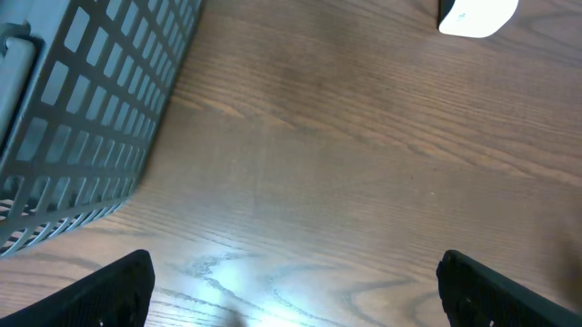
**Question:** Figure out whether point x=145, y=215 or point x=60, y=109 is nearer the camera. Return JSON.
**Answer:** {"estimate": "point x=60, y=109"}

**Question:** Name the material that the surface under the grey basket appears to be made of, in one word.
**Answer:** Wood

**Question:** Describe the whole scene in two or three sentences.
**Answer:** A brown wood-grain surface fills most of the view, with a grey plastic basket full of rectangular holes at the left. Two dark gripper fingers reach in from the bottom corners. A black and white object is partly visible at the top edge, towards the right.

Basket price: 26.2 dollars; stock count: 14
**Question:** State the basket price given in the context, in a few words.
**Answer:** 26.2 dollars

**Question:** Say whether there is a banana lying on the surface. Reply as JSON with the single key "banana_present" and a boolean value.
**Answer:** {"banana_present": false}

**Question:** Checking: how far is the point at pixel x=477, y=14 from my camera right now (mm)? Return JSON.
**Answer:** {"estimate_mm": 410}

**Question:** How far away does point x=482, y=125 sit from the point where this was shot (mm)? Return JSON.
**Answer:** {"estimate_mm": 451}

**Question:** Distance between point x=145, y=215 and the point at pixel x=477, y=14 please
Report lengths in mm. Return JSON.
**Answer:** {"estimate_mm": 540}

